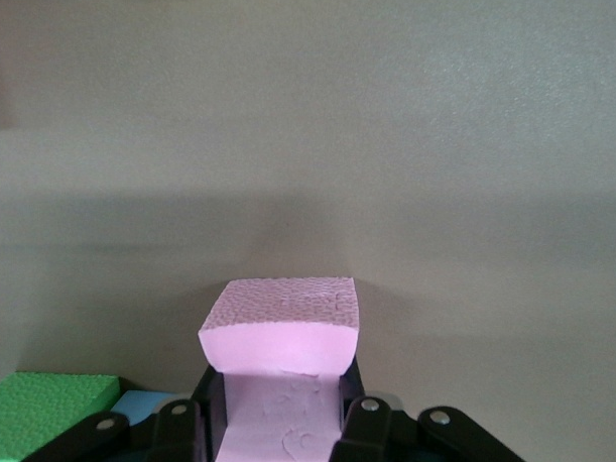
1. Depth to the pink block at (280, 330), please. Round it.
I'd say 13 cm.
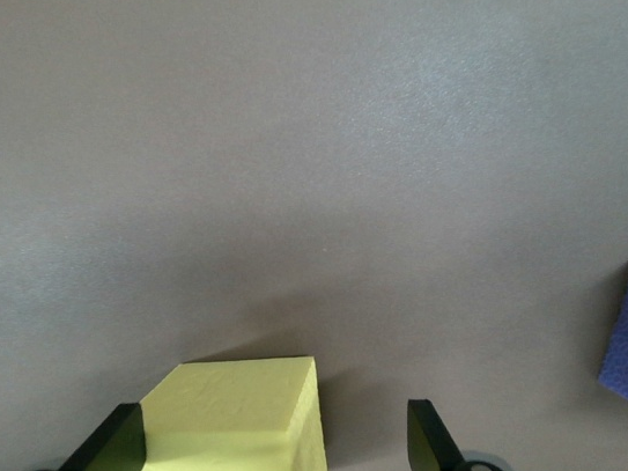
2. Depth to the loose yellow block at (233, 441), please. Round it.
I'd say 14 cm.
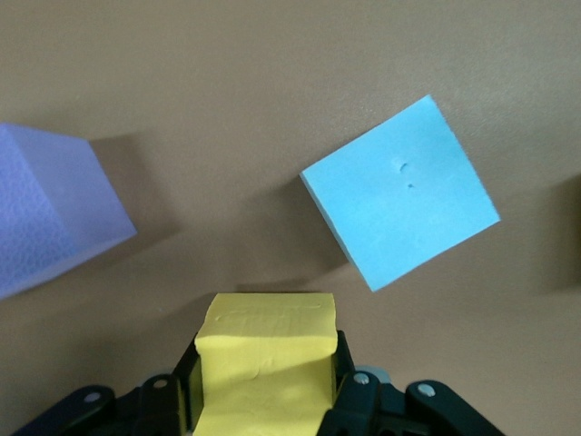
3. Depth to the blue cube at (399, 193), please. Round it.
I'd say 14 cm.
